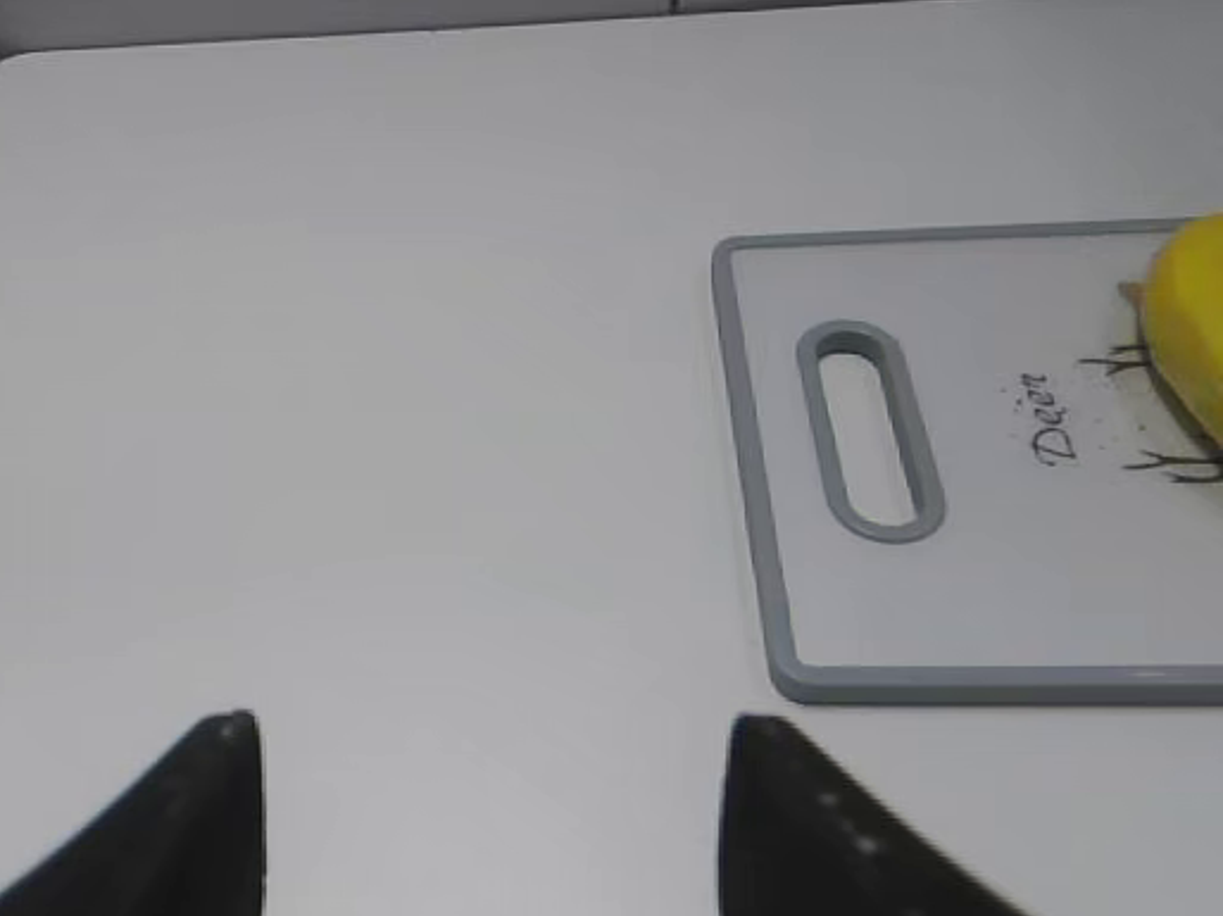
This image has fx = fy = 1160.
depth of the handle
(in centimetres) Number only.
46.7

What's the distance from my viewpoint to the cutting board, in centimetres? Number only.
38.9

Find the true width of the handle. (in centimetres) Number only.
4.1

How far is the cutting board near x=1036, y=572 to the handle near x=850, y=336, in centimetres? Number only.
12.3

